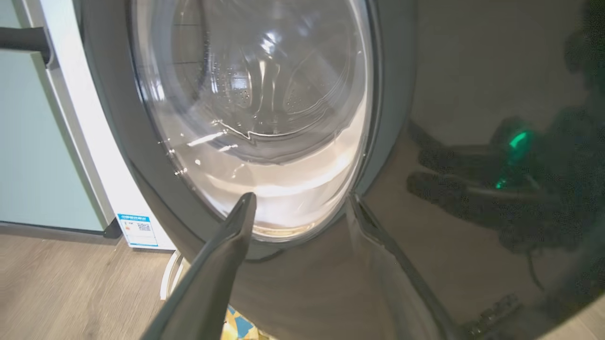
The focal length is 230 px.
Query: Give me the range from the camera to the surface at (61, 210). Report lengths in inches.
Result: It's 18.7 inches away.
Query: Could you tell me how far apart the surface at (53, 18) and the surface at (51, 29) really are (inches)?
Result: About 0.7 inches, straight-line.
Query: Find the depth of the surface at (106, 273). Report lengths in inches.
Result: I'd say 21.0 inches.
Query: Of the surface at (122, 273) and the surface at (51, 29), is the latter farther from the camera? Yes or no?
Result: No.
Query: Say the depth of the surface at (64, 209). Report lengths in inches.
Result: The surface at (64, 209) sits about 18.7 inches away.
